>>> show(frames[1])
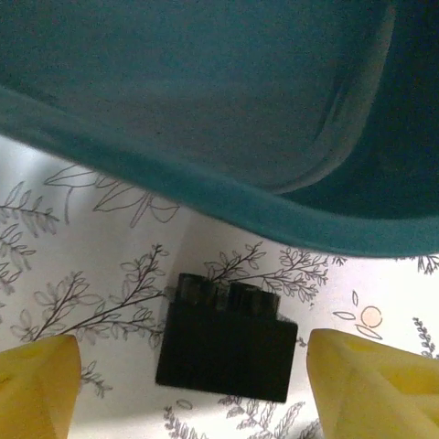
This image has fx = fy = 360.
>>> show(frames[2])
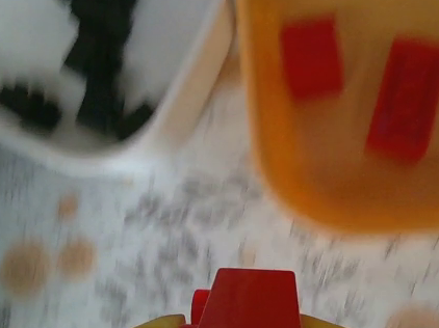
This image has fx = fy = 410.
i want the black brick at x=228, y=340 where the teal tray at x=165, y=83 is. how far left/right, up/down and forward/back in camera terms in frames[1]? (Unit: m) 0.02 left, 0.07 up and 0.03 forward
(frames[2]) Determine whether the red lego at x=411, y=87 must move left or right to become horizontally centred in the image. left
